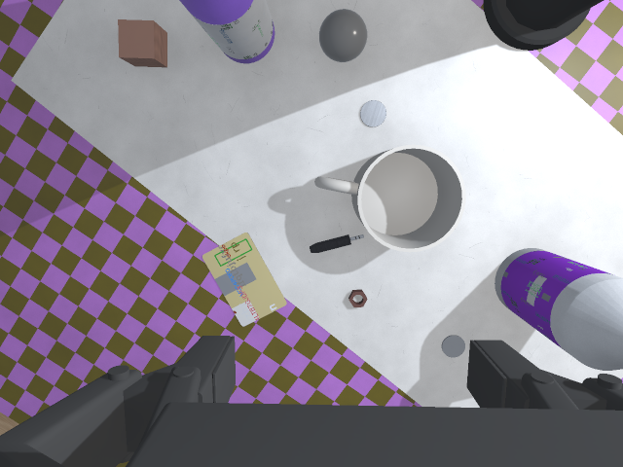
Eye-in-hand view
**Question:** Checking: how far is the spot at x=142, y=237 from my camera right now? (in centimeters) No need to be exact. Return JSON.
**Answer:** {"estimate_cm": 42}

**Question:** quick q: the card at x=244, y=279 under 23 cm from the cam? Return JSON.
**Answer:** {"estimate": false}

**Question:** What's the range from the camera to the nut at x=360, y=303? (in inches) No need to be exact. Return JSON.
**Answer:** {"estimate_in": 17}

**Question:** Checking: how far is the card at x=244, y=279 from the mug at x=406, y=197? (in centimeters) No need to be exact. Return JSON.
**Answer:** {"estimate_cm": 18}

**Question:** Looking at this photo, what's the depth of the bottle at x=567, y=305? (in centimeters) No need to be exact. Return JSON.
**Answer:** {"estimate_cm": 30}

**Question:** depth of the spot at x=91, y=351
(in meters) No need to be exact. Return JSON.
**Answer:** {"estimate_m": 0.44}

